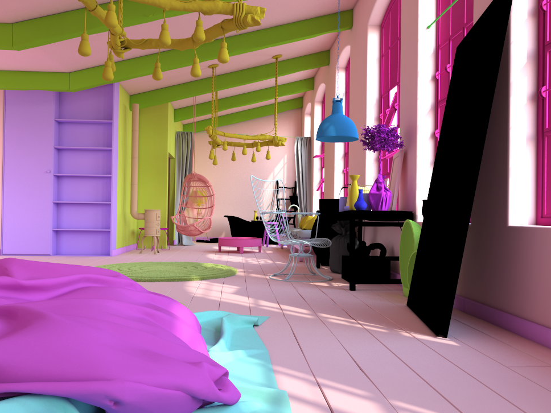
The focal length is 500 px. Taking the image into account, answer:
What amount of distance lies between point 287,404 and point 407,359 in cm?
95

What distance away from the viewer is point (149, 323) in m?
2.07

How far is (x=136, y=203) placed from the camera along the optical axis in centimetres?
946

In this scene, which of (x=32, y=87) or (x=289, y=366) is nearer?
(x=289, y=366)

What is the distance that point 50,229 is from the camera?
8.57 m

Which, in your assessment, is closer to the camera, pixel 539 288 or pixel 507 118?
pixel 539 288

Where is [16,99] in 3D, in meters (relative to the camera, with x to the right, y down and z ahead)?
(-4.40, -1.81, 8.54)

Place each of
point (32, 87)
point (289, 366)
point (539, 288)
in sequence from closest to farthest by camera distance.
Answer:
point (289, 366), point (539, 288), point (32, 87)

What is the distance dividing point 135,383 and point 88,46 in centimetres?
325

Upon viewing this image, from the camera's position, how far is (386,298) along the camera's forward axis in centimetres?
466

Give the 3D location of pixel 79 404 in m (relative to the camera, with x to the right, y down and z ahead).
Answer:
(-0.59, 0.60, 1.52)

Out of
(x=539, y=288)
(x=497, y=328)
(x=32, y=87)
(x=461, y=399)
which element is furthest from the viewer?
(x=32, y=87)

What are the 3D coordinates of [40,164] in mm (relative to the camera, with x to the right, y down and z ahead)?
(-3994, -721, 8555)

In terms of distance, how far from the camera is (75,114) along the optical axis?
8.87 meters

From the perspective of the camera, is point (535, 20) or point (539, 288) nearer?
point (539, 288)

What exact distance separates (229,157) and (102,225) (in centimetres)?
593

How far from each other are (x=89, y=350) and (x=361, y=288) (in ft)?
13.4

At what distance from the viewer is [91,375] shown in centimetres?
144

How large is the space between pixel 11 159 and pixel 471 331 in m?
7.92

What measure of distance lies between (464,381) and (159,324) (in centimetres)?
141

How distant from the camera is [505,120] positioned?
351cm

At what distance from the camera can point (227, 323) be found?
3286 millimetres

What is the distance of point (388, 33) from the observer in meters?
7.02
